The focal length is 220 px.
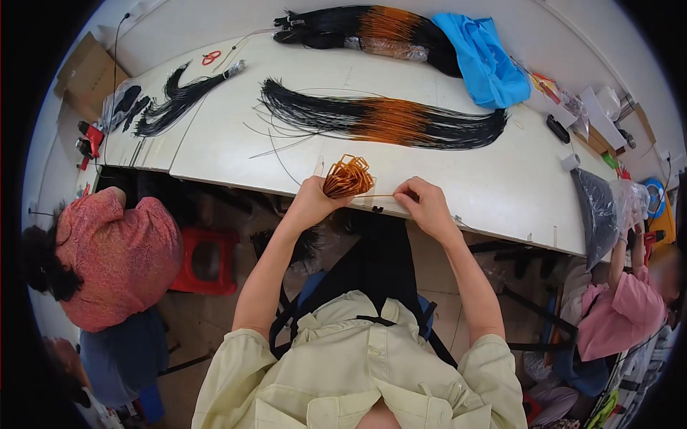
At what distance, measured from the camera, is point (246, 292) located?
310mm

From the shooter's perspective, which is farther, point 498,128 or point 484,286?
point 498,128

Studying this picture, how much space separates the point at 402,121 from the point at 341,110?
0.438 feet

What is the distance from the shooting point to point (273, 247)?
31.2 centimetres

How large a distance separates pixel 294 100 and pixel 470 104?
0.44m

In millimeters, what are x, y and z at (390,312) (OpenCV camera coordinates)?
(70, 205, 464)

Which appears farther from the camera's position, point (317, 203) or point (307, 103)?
point (307, 103)

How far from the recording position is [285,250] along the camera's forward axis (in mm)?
320

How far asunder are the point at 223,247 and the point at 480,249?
4.598ft

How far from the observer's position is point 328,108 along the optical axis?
0.43 meters

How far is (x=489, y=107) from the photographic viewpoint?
0.45 metres

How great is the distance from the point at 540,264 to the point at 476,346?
4.422 feet

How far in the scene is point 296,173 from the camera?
405 millimetres

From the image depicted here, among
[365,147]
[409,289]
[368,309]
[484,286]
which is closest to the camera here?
[484,286]

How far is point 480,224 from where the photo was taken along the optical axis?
0.39 m

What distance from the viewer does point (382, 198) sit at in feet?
1.30

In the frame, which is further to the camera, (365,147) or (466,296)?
(365,147)

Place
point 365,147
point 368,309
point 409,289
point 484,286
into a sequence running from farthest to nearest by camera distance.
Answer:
point 409,289, point 368,309, point 365,147, point 484,286

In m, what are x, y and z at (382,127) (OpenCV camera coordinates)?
(0.046, -0.196, 0.420)

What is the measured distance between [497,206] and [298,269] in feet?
3.12

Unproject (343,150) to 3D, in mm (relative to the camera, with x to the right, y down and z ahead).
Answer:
(-33, -140, 415)

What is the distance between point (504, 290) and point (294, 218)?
49.73 inches

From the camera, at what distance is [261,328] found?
317 millimetres
